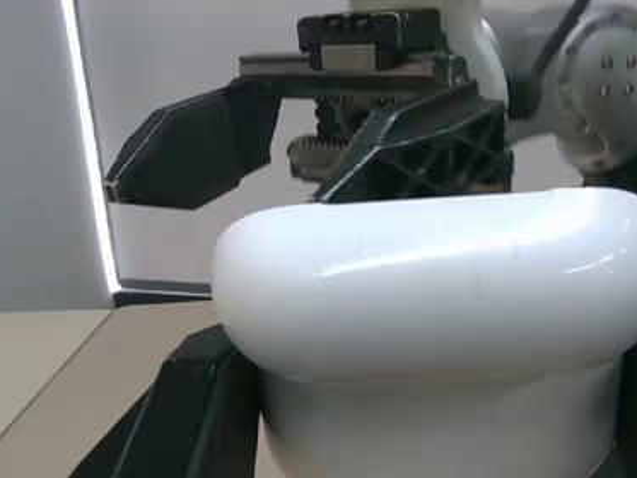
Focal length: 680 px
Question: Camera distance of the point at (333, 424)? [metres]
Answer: The camera is 0.088 m from the point at (333, 424).

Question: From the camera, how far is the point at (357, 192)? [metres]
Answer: Close to 0.110 m.

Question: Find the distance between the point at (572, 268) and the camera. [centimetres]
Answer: Its depth is about 7.2 cm.

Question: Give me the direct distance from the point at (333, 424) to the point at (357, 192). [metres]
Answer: They're about 0.039 m apart.

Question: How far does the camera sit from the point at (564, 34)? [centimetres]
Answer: It's roughly 27.8 cm from the lens.

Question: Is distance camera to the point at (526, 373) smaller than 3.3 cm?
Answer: No

